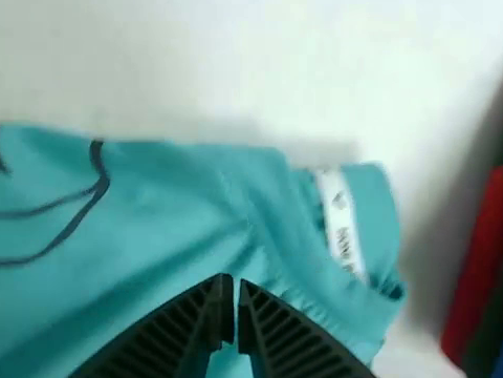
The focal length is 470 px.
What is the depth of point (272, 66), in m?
0.177
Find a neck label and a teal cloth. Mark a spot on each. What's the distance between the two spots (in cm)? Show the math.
Neck label: at (342, 228), depth ≈ 17.8 cm
Teal cloth: at (69, 253), depth ≈ 18.2 cm
Gap across the image ≈ 10.4 cm
Depth gap = 18.2 - 17.8 = 0.4 cm
Straight-line distance = √(gap across the image² + depth gap²) = √(10.4² + 0.4²) = 10.4 cm
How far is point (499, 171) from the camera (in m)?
0.174
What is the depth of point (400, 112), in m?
0.181
